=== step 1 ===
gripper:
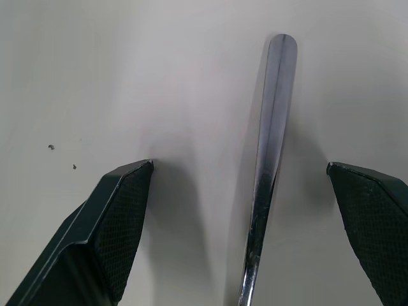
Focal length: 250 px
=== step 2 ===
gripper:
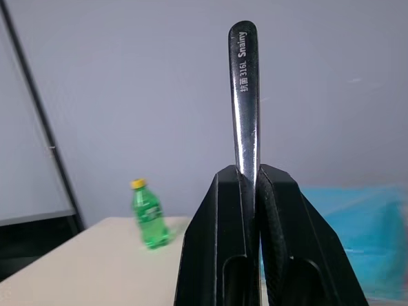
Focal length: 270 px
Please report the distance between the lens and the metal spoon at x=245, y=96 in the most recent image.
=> That's 0.098 metres.
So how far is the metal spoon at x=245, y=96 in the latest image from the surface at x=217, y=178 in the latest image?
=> Straight line: 0.034 metres.
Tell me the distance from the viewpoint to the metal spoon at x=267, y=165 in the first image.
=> Looks like 0.095 metres.
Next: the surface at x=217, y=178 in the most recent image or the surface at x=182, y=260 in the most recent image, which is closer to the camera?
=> The surface at x=182, y=260 in the most recent image, it seems.
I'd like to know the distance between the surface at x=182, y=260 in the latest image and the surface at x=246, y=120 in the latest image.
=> Around 0.054 metres.
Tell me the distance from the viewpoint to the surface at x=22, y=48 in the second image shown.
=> Depth: 0.967 metres.
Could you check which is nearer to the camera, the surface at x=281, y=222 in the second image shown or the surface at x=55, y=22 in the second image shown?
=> The surface at x=281, y=222 in the second image shown, I think.
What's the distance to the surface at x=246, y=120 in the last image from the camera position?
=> Roughly 0.095 metres.
